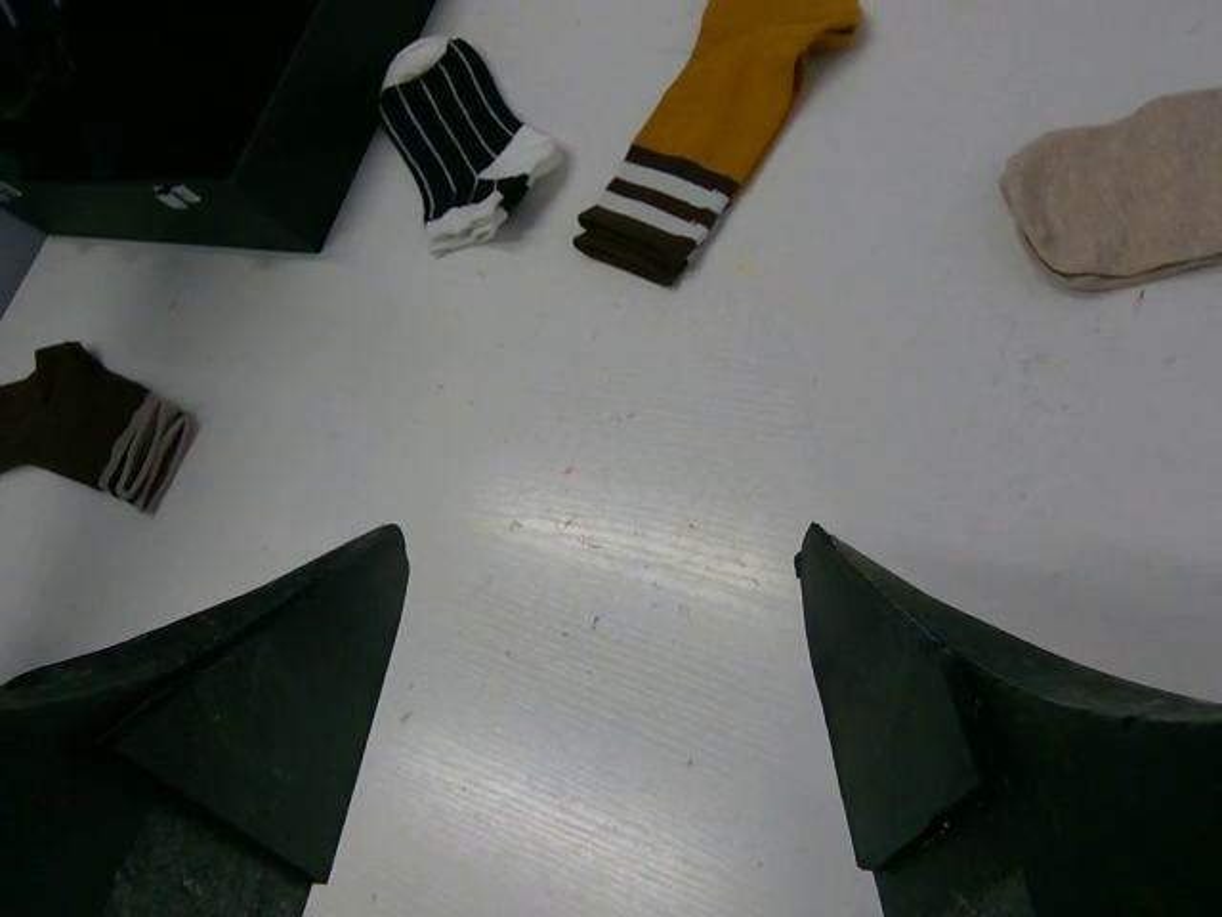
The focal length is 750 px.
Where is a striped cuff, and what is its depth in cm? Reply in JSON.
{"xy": [663, 201], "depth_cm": 40.9}
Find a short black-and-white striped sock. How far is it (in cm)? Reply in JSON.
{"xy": [472, 157], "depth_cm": 47.9}
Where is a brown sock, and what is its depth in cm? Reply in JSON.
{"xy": [1114, 201], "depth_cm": 31.5}
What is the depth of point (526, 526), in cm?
38.0
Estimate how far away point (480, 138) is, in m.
0.48
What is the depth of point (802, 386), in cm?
35.0
